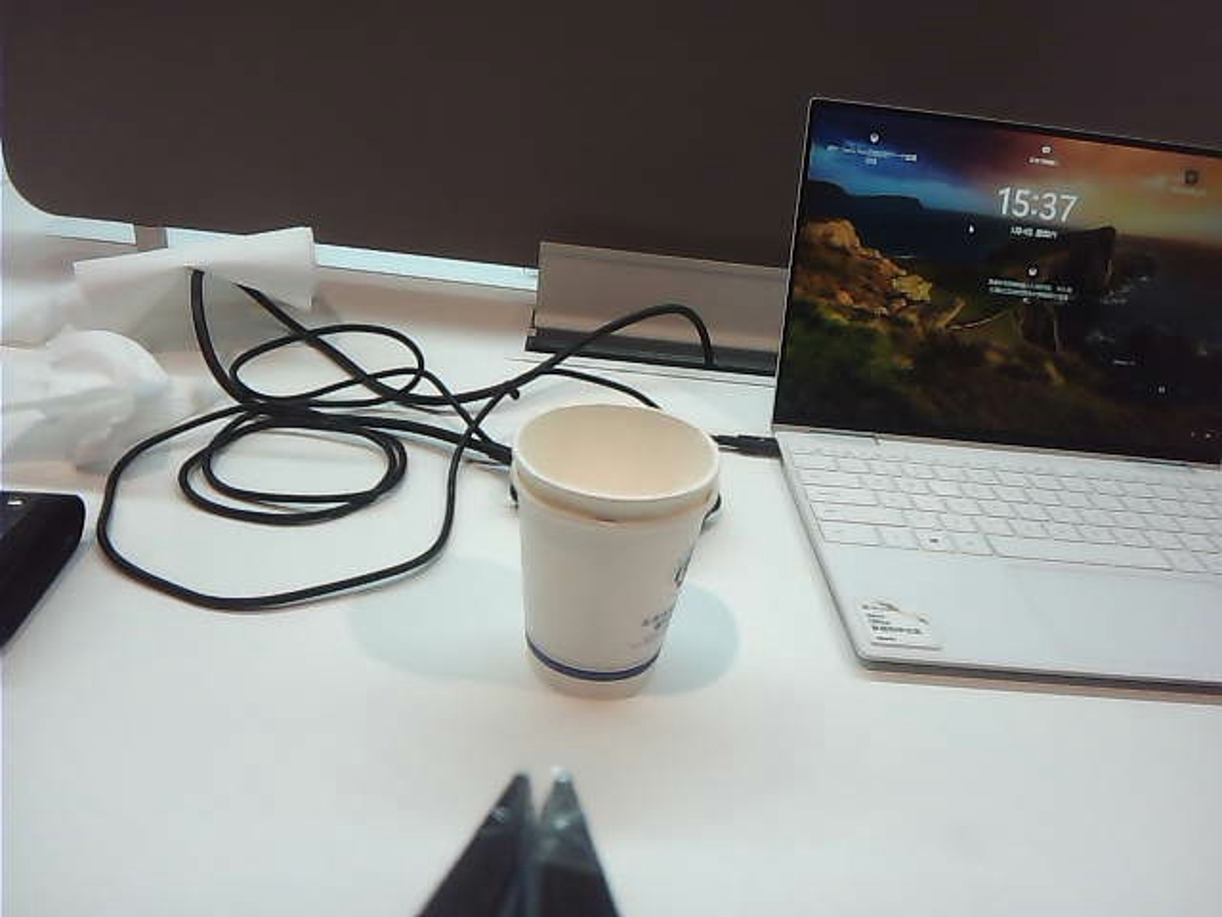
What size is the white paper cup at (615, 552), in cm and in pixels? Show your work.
Actual size ~ 10.9 cm
Opposite edges: (615, 405), (615, 694)
Apparent size = 694 - 405 = 289 px
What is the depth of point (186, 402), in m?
0.487
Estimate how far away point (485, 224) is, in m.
0.706
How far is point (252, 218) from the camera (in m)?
0.704
